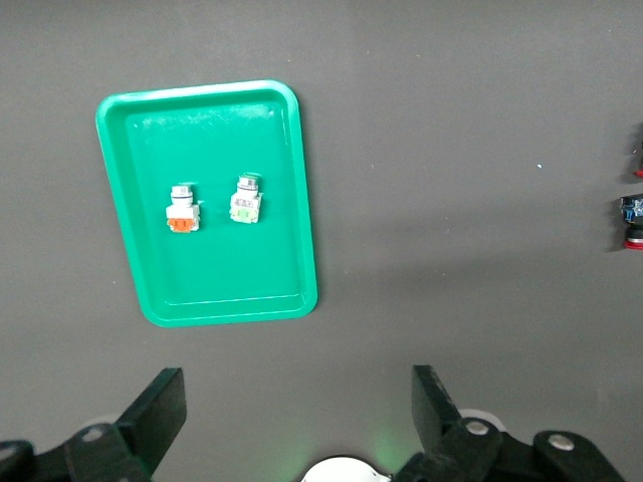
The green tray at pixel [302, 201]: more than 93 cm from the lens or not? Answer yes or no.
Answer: no
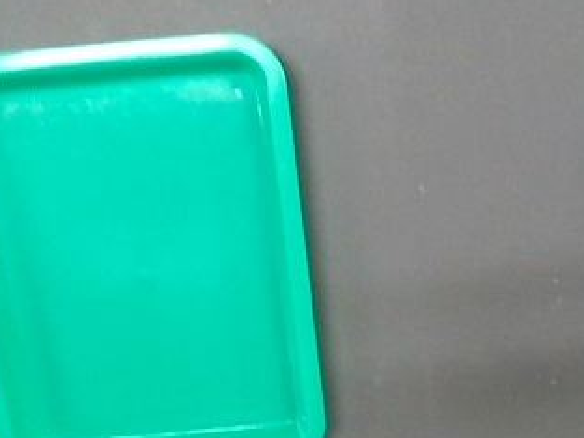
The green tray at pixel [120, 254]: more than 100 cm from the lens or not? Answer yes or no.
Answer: no
